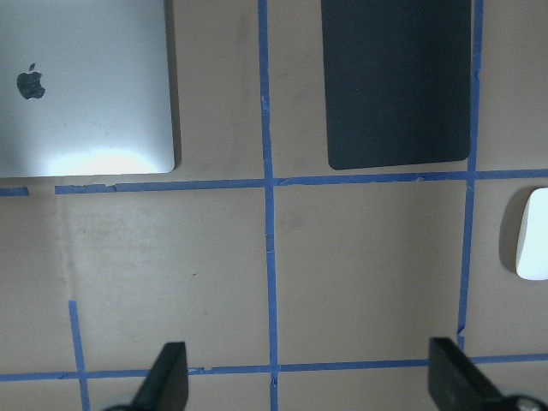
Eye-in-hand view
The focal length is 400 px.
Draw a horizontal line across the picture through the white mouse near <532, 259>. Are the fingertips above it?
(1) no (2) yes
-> (1)
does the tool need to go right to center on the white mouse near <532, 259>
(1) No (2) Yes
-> (2)
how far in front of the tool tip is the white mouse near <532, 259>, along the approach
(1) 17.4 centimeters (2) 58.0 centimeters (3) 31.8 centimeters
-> (3)
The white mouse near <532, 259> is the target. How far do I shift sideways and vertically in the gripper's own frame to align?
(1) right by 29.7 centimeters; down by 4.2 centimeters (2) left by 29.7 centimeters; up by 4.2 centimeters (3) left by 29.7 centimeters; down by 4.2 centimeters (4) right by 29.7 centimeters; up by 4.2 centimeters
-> (1)
